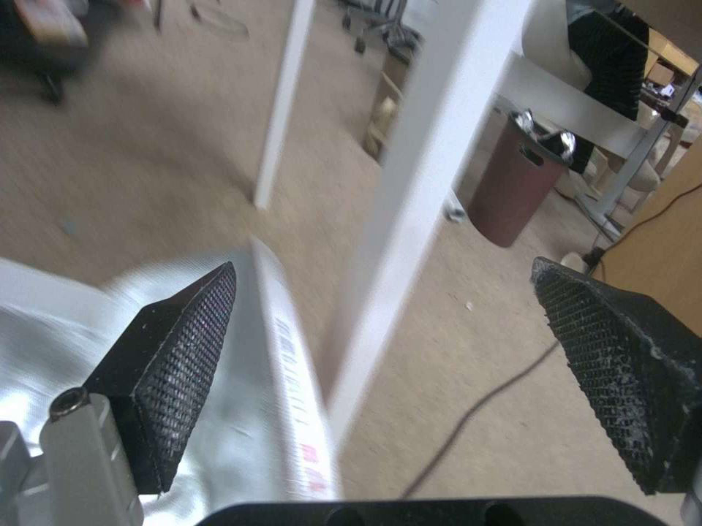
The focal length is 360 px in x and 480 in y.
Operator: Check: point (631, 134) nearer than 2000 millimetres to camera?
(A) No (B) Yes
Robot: B
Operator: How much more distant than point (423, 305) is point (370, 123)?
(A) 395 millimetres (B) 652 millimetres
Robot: A
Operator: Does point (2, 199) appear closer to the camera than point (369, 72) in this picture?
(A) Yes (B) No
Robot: A
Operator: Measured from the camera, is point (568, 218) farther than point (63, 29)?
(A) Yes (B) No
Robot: A
